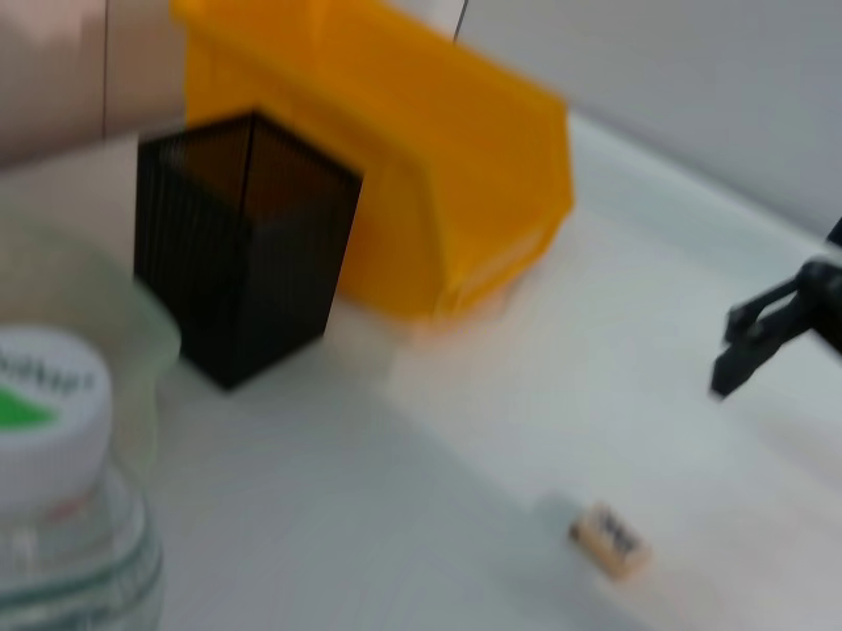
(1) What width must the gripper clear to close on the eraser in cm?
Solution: 2.2
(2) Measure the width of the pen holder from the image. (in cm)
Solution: 9.5
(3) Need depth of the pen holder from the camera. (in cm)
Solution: 33.2
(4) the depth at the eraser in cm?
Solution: 35.4
